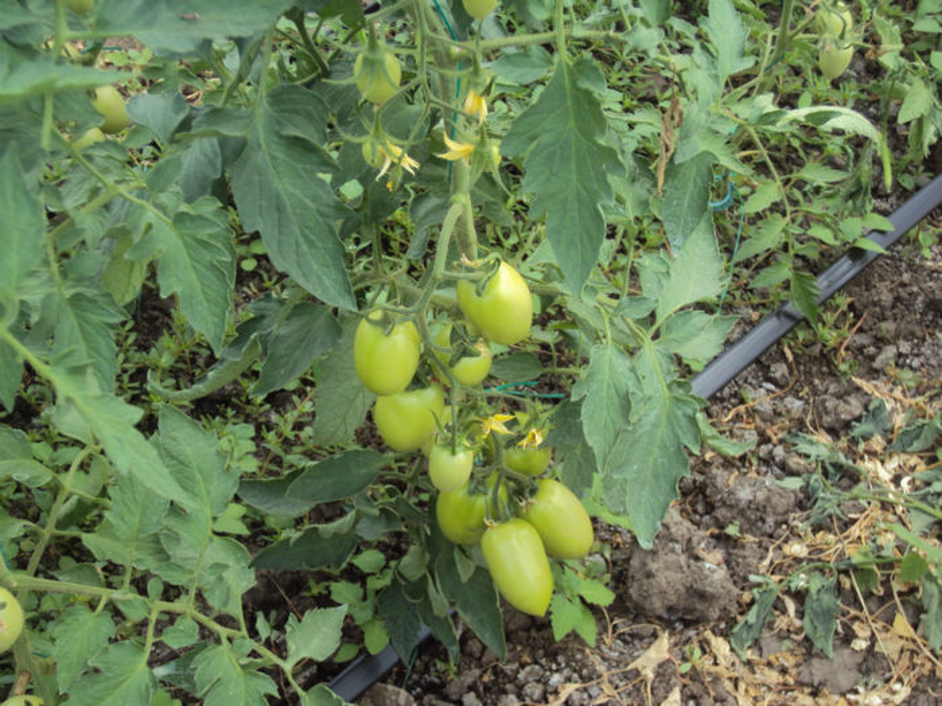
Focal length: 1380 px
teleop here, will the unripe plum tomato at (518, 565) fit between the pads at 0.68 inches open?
No
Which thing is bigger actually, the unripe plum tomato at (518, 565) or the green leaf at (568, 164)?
The green leaf
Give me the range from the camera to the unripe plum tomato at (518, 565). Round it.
33 inches
